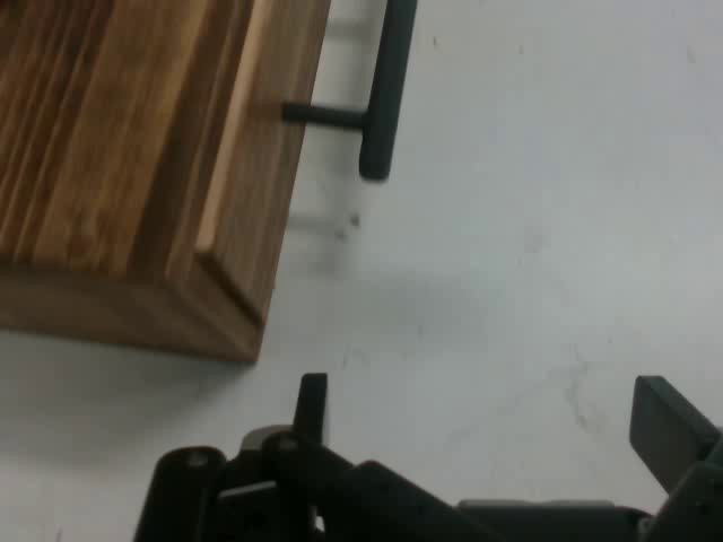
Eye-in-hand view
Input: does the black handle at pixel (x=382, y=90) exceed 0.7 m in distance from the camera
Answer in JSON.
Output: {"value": false}
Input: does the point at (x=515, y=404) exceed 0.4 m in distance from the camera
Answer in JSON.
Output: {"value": false}
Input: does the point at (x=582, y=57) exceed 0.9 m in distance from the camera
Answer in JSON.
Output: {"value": false}
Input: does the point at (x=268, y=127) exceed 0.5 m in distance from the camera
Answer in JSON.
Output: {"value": false}
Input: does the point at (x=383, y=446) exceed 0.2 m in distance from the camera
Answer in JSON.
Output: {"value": true}
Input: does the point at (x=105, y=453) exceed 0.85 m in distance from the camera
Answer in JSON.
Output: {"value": false}
